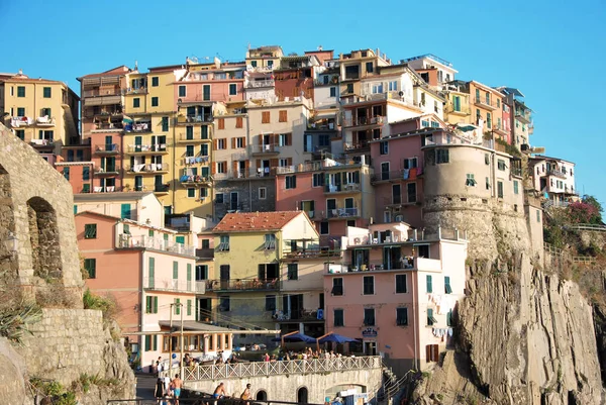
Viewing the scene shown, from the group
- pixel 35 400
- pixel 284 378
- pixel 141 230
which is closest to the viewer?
pixel 35 400

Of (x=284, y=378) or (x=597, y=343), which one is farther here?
(x=597, y=343)

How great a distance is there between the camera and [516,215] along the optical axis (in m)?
72.0

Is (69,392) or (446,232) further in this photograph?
(446,232)

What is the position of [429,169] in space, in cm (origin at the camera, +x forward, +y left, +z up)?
(6931, -960, 253)

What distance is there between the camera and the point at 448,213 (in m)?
67.9

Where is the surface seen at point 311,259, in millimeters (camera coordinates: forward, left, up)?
(65625, -616, -4057)

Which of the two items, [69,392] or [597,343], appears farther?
[597,343]

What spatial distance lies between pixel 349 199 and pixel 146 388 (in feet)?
111

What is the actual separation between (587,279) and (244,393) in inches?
1951

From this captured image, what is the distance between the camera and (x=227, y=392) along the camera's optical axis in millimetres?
45156

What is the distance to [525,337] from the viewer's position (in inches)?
2480

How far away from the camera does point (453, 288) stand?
62219 mm

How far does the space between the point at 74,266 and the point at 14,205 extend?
14.9 ft

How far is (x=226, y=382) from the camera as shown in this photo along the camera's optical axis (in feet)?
150

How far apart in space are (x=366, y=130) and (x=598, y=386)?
92.3 ft

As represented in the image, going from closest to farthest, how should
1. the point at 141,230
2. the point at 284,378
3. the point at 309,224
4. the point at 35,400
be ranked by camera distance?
the point at 35,400
the point at 284,378
the point at 141,230
the point at 309,224

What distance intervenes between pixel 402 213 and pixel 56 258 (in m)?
43.7

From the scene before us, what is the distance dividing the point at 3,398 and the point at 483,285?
46532 millimetres

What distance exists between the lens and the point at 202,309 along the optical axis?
6700 cm

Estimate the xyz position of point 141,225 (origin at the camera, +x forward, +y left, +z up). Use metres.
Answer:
(58.62, 10.32, -1.49)

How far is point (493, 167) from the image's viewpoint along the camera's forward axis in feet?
232

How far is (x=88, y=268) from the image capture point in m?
54.6
